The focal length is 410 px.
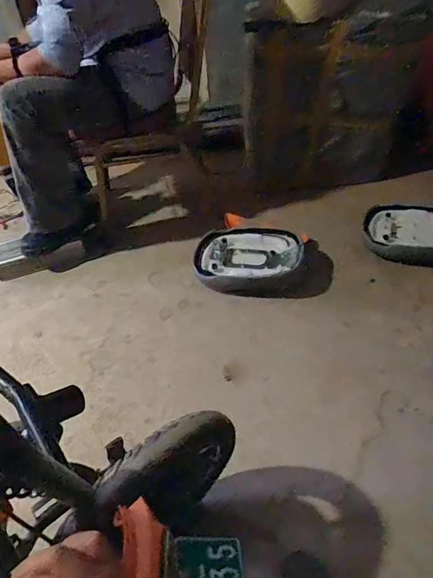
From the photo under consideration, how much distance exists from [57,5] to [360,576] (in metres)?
1.557

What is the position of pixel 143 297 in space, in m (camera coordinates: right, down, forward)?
(-0.258, 0.031, 1.451)

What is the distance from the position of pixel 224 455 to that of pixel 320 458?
14.47 inches

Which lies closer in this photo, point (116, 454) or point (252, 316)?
point (116, 454)

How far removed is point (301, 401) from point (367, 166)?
27.65 inches

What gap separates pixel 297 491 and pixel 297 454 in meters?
0.179

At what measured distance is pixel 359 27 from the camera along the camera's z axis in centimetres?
114.9

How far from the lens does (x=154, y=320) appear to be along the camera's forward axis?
132.4 cm

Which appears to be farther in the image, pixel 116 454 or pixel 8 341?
pixel 8 341

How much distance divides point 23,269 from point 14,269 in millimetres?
31

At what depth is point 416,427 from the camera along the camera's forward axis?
1022 mm

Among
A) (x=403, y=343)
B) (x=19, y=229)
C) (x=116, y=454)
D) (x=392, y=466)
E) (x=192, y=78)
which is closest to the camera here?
(x=116, y=454)

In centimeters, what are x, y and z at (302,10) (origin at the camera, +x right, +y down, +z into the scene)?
(25.8, -82.9, 122.4)

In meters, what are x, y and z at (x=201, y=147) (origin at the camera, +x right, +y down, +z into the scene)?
(-0.067, -0.637, 1.843)

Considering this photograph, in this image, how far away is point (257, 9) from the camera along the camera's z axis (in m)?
1.438

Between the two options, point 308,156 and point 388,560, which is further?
point 308,156

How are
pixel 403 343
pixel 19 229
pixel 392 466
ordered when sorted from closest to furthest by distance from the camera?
1. pixel 392 466
2. pixel 403 343
3. pixel 19 229

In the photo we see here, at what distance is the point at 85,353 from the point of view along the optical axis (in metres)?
1.230

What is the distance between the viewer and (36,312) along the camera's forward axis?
137.8cm

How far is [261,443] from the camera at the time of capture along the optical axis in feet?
3.558

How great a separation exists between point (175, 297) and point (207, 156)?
0.765 meters

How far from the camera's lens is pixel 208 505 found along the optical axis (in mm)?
875

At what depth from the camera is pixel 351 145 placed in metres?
1.219
